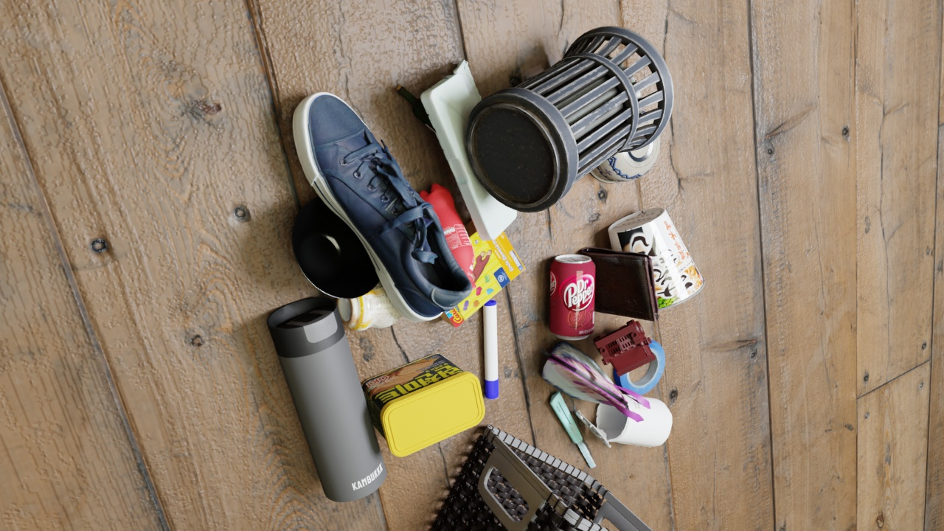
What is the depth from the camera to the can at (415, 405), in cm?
87.0
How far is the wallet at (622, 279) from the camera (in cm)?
96.8
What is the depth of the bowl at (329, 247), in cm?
79.4
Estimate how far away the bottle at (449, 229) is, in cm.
84.1
